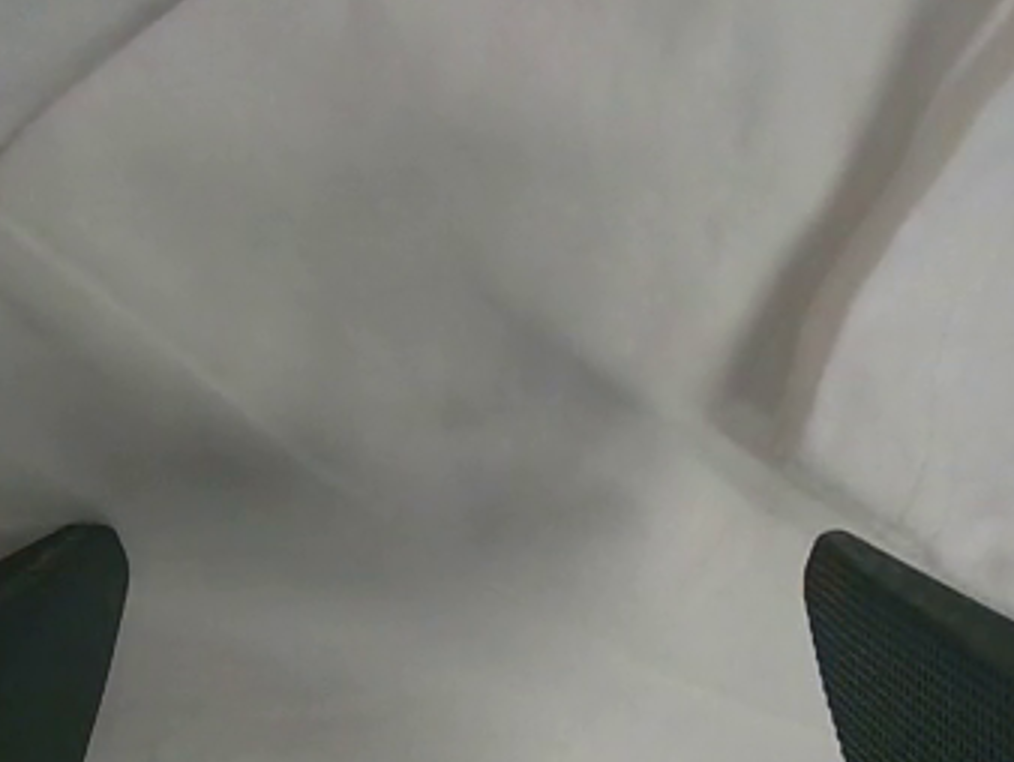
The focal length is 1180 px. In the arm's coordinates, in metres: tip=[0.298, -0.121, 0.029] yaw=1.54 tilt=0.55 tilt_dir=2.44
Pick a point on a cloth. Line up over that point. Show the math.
Cloth: at (802, 112)
Spot straight below the gripper: (413, 500)
Offset right in the image ≈ 0.054 m
Offset up in the image ≈ 0.050 m
Image right, in the arm's axes = (cos(yaw), sin(yaw)) = (cos(1.54), sin(1.54)) = (0.031, 1.000)
Image up, in the arm's axes = (-sin(yaw), cos(yaw)) = (-1.000, 0.031)
Move = offset right · image right + offset up · image up = 0.054 · (0.031, 1.000) + 0.050 · (-1.000, 0.031) = (-0.048, 0.056) m
Target = tip + move = (0.298, -0.121) + (-0.048, 0.056) = (0.250, -0.065) m
Length of the move = √((-0.048)² + 0.056²) = 0.074 m
Lined up to begin with (within 0.02 m)? 0.074 ≥ 0.02, so no
